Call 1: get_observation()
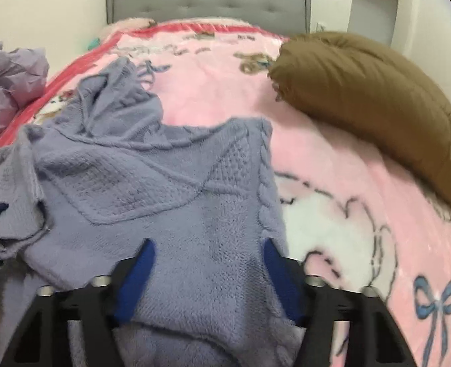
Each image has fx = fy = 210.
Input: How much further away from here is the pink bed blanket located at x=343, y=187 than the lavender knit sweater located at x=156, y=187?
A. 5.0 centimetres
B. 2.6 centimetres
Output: A
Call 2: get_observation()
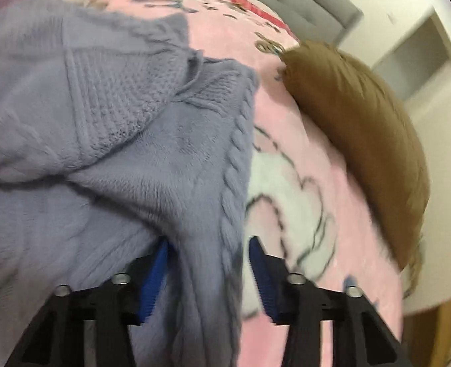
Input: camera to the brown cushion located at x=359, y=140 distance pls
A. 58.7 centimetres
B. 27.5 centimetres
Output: B
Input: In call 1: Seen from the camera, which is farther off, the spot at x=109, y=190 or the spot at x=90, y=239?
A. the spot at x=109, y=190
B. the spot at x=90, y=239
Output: A
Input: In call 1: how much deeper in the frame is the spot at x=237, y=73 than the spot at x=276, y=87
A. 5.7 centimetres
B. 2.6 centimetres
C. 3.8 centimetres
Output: A
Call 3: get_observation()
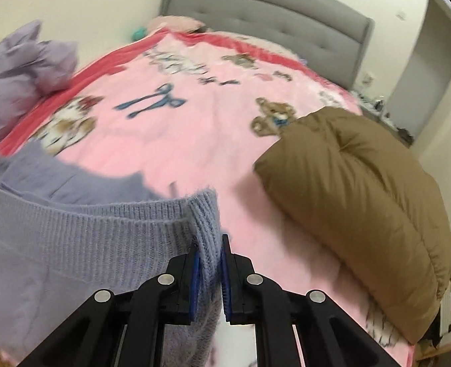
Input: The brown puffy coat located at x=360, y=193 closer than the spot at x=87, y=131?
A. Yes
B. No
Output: A
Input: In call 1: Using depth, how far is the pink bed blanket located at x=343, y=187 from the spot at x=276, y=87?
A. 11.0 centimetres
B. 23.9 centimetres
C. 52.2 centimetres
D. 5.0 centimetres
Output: B
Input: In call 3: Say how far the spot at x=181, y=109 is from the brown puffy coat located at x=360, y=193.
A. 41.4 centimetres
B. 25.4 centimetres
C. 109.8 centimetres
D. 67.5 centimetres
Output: A
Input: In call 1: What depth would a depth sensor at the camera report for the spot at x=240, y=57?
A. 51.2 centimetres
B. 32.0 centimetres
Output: A
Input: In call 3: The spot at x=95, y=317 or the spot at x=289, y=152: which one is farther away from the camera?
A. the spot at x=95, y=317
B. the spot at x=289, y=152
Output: B
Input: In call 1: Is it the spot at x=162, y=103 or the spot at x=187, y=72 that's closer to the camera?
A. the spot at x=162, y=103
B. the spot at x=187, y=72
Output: A
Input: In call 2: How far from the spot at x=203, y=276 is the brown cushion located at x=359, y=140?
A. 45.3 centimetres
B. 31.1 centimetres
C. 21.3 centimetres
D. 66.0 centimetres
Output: B
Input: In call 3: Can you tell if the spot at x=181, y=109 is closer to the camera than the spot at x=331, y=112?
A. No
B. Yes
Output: A
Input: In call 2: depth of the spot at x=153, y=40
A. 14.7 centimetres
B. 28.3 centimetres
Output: A
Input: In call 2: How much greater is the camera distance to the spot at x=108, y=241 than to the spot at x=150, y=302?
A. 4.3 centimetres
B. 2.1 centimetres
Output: B
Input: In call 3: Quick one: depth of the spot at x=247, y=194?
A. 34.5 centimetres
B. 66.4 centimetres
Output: A
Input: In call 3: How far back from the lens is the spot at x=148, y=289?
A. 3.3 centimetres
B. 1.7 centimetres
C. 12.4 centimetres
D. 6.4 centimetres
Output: D
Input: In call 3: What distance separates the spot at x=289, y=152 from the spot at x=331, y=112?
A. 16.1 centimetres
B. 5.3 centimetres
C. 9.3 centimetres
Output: A
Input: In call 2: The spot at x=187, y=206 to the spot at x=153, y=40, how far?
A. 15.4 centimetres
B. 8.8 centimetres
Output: A
